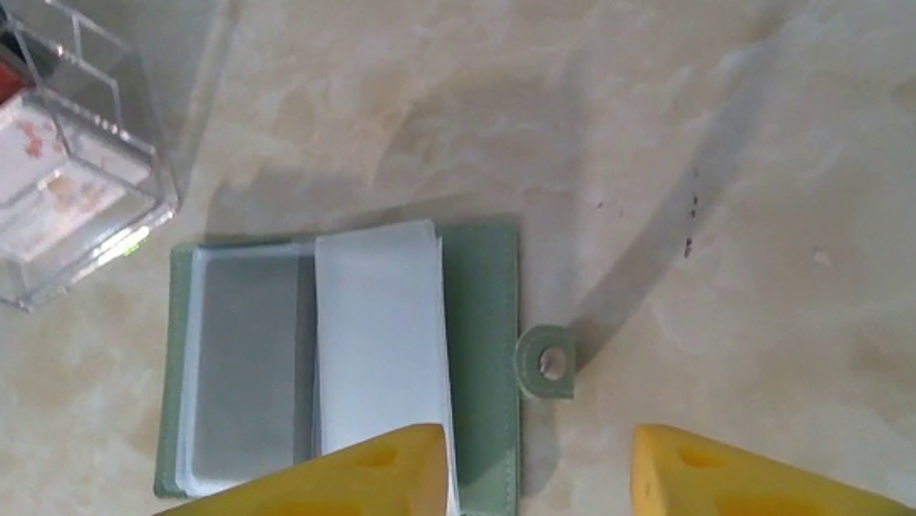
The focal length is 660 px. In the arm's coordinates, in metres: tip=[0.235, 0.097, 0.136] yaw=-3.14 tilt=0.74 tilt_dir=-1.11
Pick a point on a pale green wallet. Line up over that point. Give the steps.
Pale green wallet: at (481, 354)
Spot straight below the gripper: (685, 391)
Error right in the image ≈ -0.070 m
Error up in the image ≈ 0.012 m
Image right, in the arm's axes = (cos(yaw), sin(yaw)) = (cos(-3.14), sin(-3.14)) = (-1.000, -0.002)
Image up, in the arm's axes = (-sin(yaw), cos(yaw)) = (0.002, -1.000)
Move = error right × image right + error up × image up = -0.070 × (-1.000, -0.002) + 0.012 × (0.002, -1.000) = (0.070, -0.012) m
Goal = tip + move = (0.235, 0.097) + (0.070, -0.012) = (0.305, 0.085) m
Length of the move = √(0.070² + (-0.012)²) = 0.071 m
Lined up already (within 0.02 m)? 0.071 ≥ 0.02, so no
